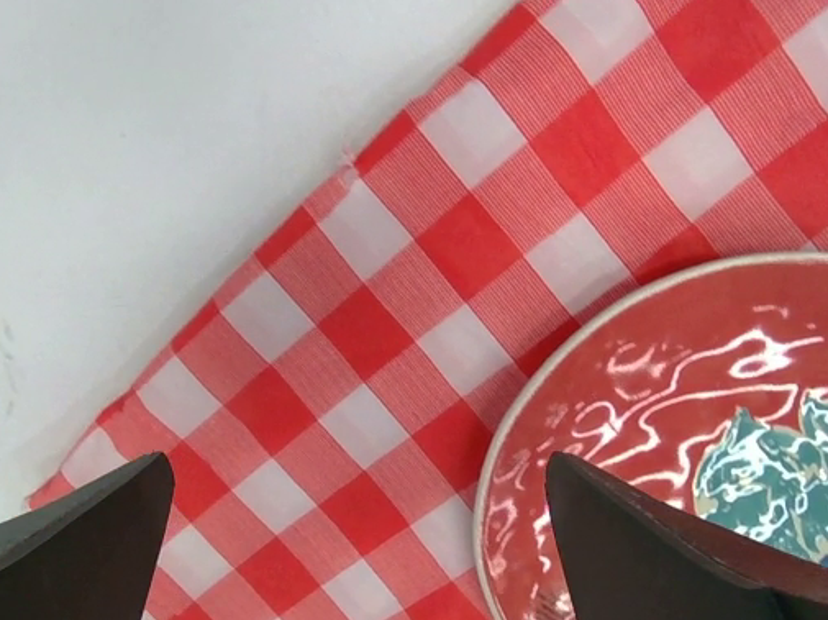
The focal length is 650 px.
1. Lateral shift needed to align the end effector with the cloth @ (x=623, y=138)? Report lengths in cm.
10 cm right to line up with the cloth @ (x=623, y=138).
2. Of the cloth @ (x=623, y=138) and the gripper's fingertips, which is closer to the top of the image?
The cloth @ (x=623, y=138) is closer to the top edge than the gripper's fingertips.
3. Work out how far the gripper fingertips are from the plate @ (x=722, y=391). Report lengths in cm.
Approximately 17 cm.
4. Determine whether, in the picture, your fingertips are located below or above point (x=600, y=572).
In the picture, the fingertips are above point (x=600, y=572).
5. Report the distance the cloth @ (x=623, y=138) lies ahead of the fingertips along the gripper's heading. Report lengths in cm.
14 cm in the pointing direction.
